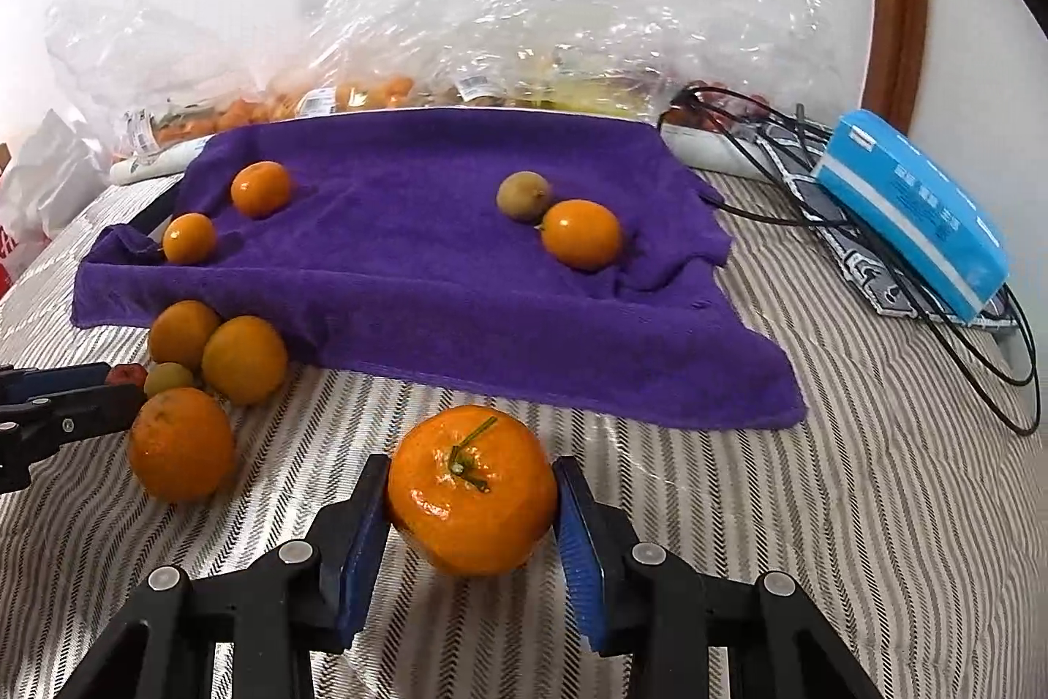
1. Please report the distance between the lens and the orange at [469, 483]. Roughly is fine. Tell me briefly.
Somewhere near 99 mm.
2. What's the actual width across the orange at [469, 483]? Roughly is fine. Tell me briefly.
41 mm
